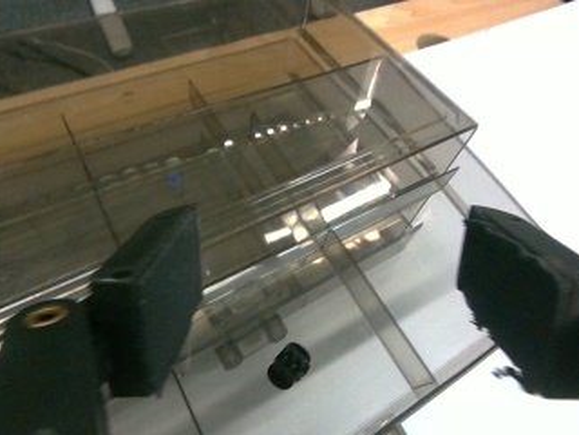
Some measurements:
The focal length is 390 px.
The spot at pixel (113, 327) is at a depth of 70 mm.
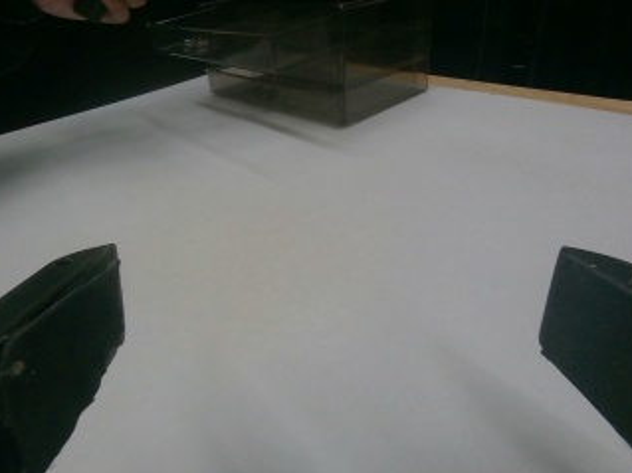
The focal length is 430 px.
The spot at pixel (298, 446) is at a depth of 154 mm.
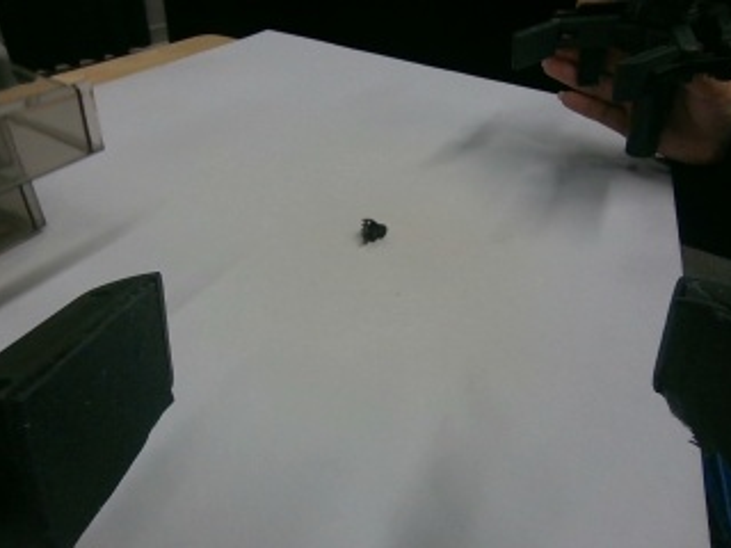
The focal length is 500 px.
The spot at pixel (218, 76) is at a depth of 508 mm.
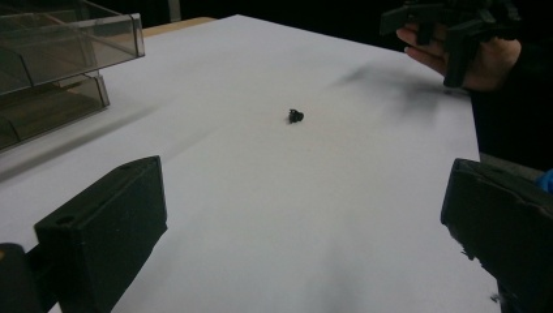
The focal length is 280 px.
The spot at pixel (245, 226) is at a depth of 183 mm.
